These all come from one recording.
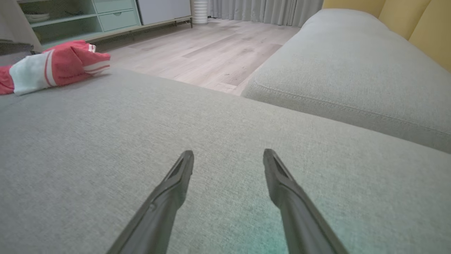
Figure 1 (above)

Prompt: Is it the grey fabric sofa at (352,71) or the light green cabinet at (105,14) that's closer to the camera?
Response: grey fabric sofa

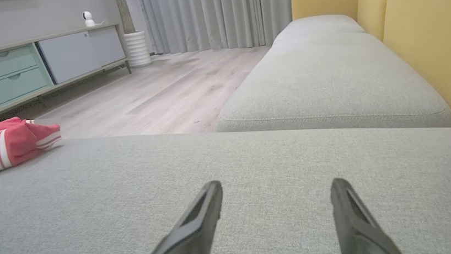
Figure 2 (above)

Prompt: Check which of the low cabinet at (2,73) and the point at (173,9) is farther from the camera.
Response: point at (173,9)

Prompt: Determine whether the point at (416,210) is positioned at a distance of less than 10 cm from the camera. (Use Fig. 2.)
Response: no

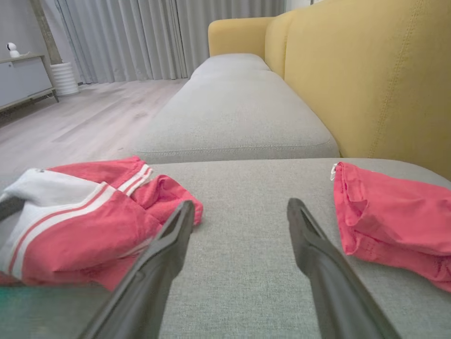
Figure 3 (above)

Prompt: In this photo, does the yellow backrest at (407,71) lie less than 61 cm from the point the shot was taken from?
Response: yes

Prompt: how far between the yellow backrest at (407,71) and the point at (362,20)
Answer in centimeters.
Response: 19.8

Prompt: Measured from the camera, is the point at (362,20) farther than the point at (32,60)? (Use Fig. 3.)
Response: no

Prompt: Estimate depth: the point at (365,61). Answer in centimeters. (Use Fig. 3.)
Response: 51.6

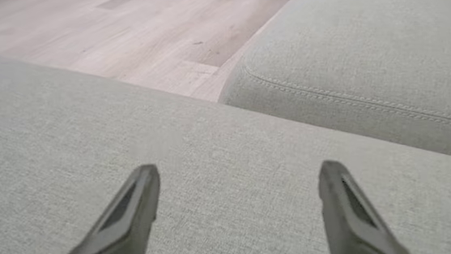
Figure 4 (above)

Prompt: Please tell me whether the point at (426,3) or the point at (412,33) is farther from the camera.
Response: point at (426,3)

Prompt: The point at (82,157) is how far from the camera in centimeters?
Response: 27.0

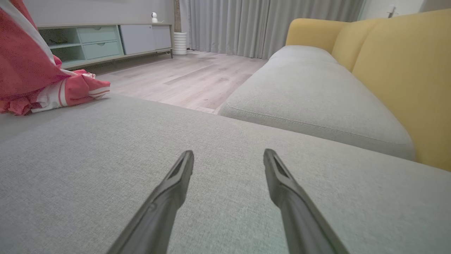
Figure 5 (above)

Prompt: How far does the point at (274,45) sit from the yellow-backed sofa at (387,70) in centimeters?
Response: 288.7

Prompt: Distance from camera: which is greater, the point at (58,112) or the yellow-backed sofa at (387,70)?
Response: yellow-backed sofa at (387,70)

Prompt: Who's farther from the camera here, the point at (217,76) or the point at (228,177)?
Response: point at (217,76)

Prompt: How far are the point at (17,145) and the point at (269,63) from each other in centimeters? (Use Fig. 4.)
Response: 30.6

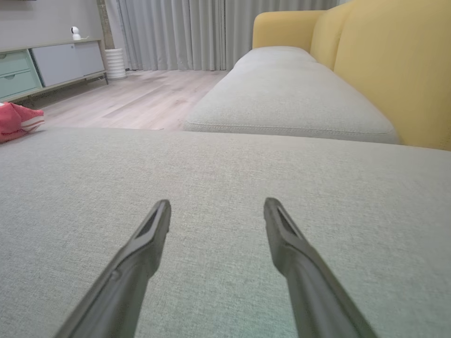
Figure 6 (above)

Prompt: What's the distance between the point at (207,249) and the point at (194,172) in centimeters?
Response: 11.9

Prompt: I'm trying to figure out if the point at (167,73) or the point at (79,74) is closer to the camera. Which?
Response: point at (79,74)

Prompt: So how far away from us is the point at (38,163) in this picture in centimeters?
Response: 32.2

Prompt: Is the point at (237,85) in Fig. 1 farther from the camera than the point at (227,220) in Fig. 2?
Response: yes

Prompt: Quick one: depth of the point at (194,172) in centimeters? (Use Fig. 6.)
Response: 28.6

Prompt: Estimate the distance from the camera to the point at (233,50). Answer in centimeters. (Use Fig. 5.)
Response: 351.4

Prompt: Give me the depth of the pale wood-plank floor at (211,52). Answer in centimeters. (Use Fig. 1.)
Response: 169.9

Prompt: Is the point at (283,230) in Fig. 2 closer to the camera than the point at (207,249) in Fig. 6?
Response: no

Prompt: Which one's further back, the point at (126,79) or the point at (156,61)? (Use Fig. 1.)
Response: point at (156,61)

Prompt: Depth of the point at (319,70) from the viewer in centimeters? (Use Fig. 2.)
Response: 76.3

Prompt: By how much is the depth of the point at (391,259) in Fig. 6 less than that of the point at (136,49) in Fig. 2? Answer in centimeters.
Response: 322.2

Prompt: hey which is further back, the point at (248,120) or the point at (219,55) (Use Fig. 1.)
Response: point at (219,55)

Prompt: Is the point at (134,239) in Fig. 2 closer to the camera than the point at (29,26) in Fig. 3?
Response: yes

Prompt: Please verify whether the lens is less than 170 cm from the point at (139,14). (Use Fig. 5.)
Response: no

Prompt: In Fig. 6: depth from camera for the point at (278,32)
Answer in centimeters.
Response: 251.7

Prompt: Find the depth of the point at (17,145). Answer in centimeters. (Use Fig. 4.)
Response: 28.3

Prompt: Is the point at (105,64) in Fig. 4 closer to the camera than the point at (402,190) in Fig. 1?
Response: no

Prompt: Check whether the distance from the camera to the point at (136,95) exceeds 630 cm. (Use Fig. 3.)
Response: no

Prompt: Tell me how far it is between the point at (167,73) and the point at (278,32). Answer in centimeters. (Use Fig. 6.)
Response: 174.4

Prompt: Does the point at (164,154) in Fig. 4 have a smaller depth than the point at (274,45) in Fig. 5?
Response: yes

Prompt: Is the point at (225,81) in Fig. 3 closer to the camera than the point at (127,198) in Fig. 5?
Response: no

